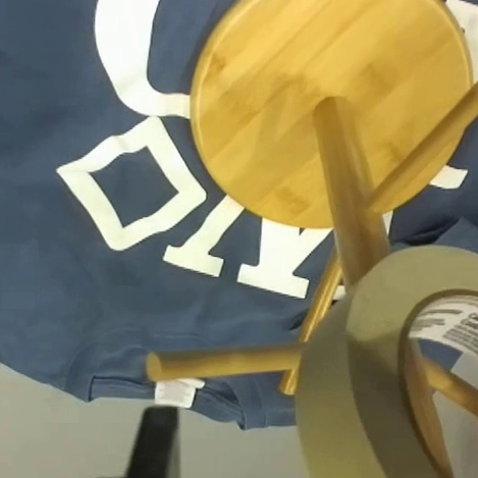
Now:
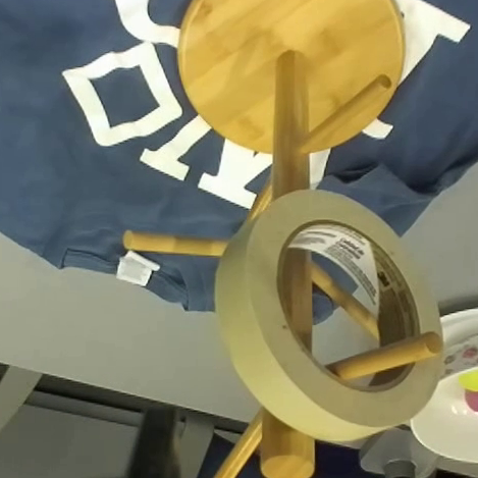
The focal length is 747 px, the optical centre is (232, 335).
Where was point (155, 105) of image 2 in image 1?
[172, 191]
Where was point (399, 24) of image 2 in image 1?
[461, 42]
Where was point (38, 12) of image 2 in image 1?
[18, 103]
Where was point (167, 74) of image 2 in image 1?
[182, 152]
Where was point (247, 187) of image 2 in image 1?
[296, 272]
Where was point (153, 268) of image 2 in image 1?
[197, 385]
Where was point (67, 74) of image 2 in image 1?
[63, 171]
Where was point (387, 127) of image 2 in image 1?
[461, 173]
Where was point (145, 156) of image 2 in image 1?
[169, 254]
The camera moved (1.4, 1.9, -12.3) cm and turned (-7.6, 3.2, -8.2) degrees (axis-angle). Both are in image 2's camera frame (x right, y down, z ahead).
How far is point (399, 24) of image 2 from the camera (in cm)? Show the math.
Match in image 1: (461, 42)
Lens distortion: small
Corrected for the turn = (461, 42) rotated by (7.6, -3.2, 8.2) degrees = (477, -37)
Parallax in x = 477 - 399 = 78 px
Pixels from centre = 477 - 232 = 245 px
Depth = (focal length * move right - pixels from centre * move ahead) / parallax = (747 * 1.4 - 245 * (-12.3)) / 78 = (1045.8 - (-3013.5)) / 78 = 4059.3 / 78 = 52.0 cm
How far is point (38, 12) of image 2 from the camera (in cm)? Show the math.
Match in image 1: (18, 103)
Lens distortion: small
Corrected for the turn = (18, 103) rotated by (7.6, -3.2, 8.2) degrees = (4, -50)
Parallax in y = -50 - 12 = -62 px
Pixels from centre = -50 - 335 = -385 px
Depth = (focal length * move down - pixels from centre * move ahead) / parallax = (747 * 1.9 - (-385) * (-12.3)) / (-62) = (1419.3 - 4735.5) / (-62) = -3316.2 / (-62) = 53.5 cm
